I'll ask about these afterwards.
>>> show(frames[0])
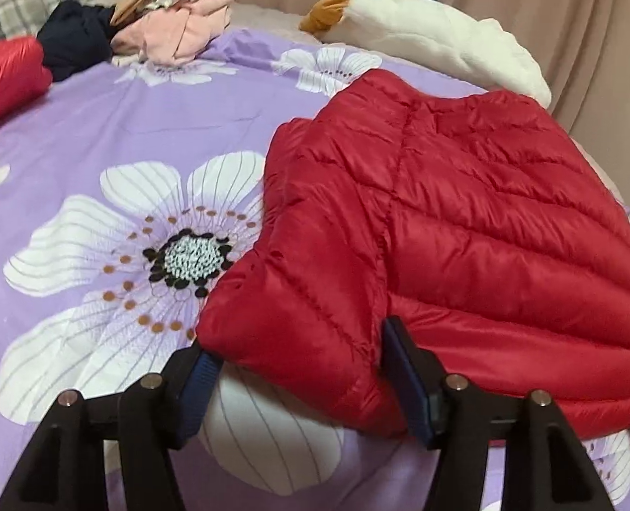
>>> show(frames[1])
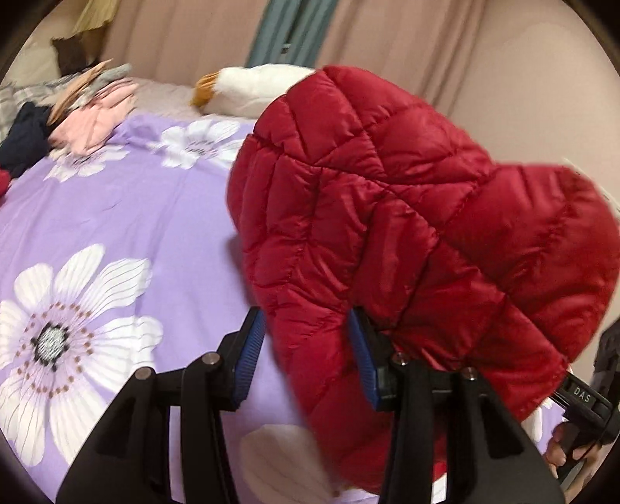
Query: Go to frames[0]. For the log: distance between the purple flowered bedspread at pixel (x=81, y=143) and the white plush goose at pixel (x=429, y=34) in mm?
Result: Roughly 655 mm in a straight line.
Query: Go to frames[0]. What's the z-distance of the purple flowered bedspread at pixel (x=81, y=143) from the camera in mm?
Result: Maybe 220 mm.
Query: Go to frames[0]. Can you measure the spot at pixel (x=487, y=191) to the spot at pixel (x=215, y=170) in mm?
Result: Looks like 196 mm.
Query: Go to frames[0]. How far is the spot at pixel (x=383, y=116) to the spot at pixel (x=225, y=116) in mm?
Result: It comes to 212 mm.
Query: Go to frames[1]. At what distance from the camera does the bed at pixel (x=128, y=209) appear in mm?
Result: Close to 256 mm.
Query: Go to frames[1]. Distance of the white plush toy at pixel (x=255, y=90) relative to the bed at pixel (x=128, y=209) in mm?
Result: It comes to 454 mm.
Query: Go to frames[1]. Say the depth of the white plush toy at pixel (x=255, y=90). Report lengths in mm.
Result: Somewhere near 504 mm.
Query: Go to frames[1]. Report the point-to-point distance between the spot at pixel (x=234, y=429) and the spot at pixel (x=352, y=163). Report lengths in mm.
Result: Around 180 mm.
